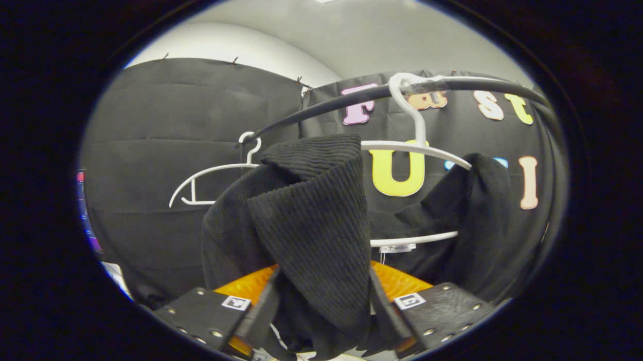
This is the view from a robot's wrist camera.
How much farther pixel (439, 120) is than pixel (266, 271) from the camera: 565 mm.
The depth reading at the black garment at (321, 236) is 84 mm.
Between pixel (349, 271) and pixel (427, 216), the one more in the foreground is pixel (349, 271).
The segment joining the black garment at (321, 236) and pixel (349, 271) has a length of 30 mm.
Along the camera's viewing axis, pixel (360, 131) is 1059 mm out.
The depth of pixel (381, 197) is 819 mm.
